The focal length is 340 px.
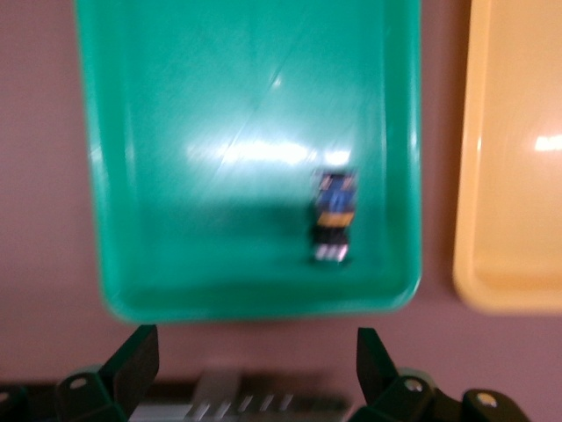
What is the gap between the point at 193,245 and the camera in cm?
28.6

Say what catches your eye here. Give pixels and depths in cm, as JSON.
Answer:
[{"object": "yellow tray", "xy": [518, 221], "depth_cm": 29.2}]

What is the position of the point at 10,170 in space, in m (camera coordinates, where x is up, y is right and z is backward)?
(0.035, -0.223, -0.276)

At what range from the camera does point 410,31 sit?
253 mm

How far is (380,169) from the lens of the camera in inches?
11.21

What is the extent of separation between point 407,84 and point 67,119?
27.2 centimetres

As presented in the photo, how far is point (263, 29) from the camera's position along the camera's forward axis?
271 mm

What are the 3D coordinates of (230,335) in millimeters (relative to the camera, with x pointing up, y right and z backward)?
(-107, -46, -295)

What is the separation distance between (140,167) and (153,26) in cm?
11.2

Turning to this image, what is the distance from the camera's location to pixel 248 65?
0.273 meters

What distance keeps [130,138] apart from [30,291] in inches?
6.17

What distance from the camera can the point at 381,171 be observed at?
28.5cm

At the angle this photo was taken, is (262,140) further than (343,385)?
No

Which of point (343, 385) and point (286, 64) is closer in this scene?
point (286, 64)

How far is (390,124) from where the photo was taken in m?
0.277

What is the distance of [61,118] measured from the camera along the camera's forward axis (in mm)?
273

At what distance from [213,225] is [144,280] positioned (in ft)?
0.246
